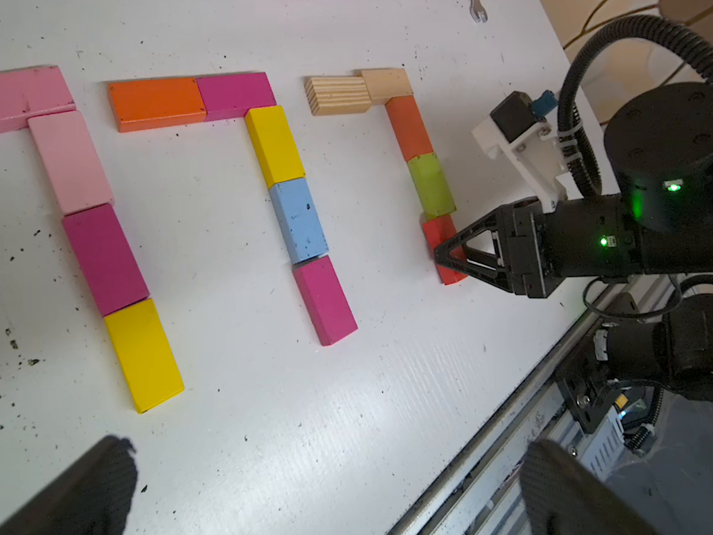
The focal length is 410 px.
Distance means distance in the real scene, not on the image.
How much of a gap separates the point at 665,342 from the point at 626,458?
135 millimetres

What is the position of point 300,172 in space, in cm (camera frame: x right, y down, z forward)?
(-4.6, -7.3, 31.9)

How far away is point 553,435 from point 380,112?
0.35 metres

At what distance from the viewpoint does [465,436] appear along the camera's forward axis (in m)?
0.38

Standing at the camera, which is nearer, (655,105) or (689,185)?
(689,185)

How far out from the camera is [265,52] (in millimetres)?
339

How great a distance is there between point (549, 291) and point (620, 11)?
53.7 cm

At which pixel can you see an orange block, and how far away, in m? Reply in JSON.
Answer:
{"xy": [409, 126], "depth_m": 0.402}

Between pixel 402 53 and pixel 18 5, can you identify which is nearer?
pixel 18 5

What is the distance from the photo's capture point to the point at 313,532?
0.953 feet

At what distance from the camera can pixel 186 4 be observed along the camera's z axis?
1.007ft

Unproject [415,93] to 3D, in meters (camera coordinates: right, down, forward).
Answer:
(0.062, -0.178, 0.430)

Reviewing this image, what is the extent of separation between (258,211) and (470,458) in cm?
26.8

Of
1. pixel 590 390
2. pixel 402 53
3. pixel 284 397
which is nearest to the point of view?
pixel 284 397

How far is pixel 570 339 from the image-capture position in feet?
1.57

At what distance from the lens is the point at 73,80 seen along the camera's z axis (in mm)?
254

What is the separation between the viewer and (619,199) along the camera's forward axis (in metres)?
0.30

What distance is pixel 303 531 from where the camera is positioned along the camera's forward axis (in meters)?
0.29
